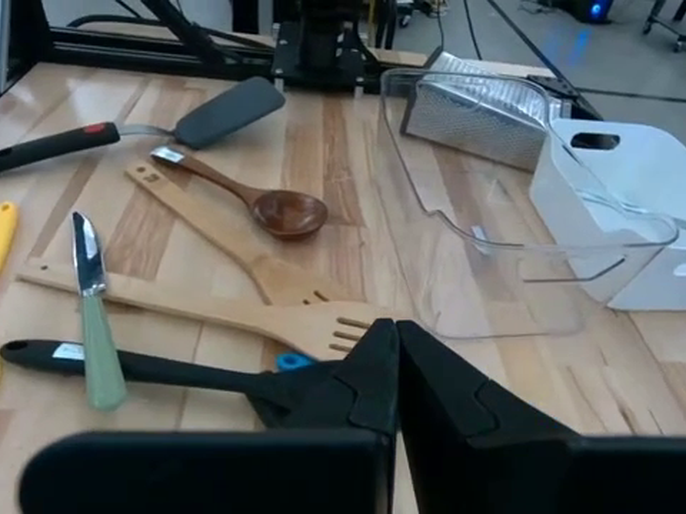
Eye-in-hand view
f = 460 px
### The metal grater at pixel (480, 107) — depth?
51.9 centimetres

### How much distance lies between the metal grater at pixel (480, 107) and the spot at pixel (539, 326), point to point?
27.4 centimetres

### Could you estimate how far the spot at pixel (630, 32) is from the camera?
426.4 centimetres

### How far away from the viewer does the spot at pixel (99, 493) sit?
3.6 centimetres

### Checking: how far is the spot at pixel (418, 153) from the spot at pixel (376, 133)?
6.1 centimetres

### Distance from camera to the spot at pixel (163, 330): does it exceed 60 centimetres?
No

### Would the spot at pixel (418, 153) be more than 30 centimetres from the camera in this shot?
Yes

